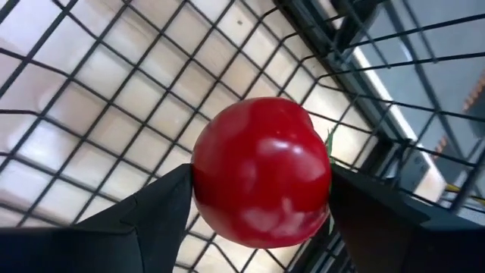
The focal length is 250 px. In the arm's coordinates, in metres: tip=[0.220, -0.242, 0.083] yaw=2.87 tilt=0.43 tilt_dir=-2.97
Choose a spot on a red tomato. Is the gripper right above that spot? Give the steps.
Red tomato: at (261, 171)
Where the gripper would land: (264, 177)
Gap right in the image ≈ -0.011 m
Gap up in the image ≈ 0.009 m
Image right, in the arm's axes = (cos(yaw), sin(yaw)) = (cos(2.87), sin(2.87)) = (-0.963, 0.268)
Image up, in the arm's axes = (-sin(yaw), cos(yaw)) = (-0.268, -0.963)
Move = gap right × image right + gap up × image up = -0.011 × (-0.963, 0.268) + 0.009 × (-0.268, -0.963) = (0.008, -0.012) m
New position = tip + move = (0.220, -0.242) + (0.008, -0.012) = (0.228, -0.254) m
Length of the move = √(0.008² + (-0.012)²) = 0.014 m
Lined up (within 0.02 m)? 0.014 < 0.02, so yes
